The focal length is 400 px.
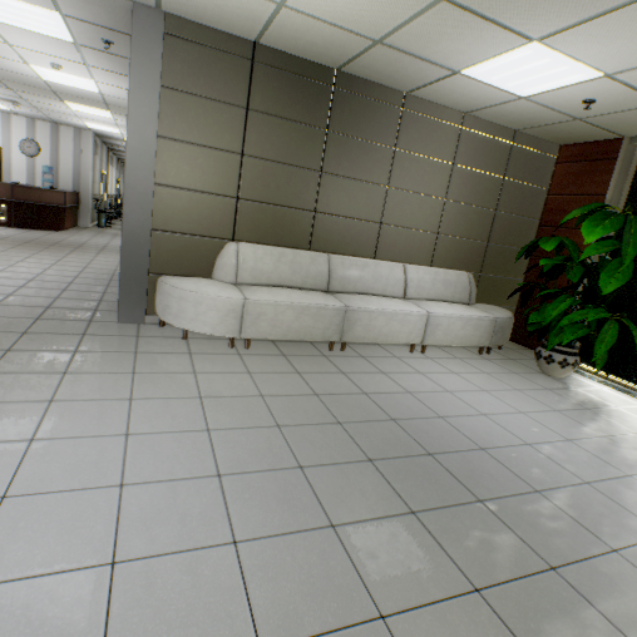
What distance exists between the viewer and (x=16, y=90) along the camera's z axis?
915 cm

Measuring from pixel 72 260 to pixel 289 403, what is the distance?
6815 mm

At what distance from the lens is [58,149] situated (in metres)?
13.7

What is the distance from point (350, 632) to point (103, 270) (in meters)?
7.55

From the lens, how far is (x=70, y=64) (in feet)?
21.0

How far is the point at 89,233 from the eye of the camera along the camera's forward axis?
503 inches

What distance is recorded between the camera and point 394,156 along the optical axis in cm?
539

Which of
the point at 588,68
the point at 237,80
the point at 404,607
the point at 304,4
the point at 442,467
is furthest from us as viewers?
the point at 237,80

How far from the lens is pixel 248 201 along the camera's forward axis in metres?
4.86

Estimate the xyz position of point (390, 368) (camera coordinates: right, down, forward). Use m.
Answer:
(0.84, 0.57, 4.63)

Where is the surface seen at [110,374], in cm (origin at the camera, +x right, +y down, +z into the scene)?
(-172, 46, 336)

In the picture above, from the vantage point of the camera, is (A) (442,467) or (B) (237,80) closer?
(A) (442,467)

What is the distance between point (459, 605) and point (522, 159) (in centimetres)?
634

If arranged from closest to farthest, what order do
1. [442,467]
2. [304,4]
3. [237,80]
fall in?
1. [442,467]
2. [304,4]
3. [237,80]

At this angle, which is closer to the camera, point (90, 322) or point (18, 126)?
point (90, 322)

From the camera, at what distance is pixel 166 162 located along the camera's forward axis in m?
4.43

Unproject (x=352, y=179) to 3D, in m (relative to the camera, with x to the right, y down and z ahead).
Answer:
(0.46, -1.83, 5.27)

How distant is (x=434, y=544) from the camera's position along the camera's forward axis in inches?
80.6

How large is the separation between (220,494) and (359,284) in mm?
3729

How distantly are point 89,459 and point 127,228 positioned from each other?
9.59 feet

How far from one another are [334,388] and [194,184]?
280 cm

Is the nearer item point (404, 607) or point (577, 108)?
point (404, 607)

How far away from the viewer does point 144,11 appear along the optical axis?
3.97 meters
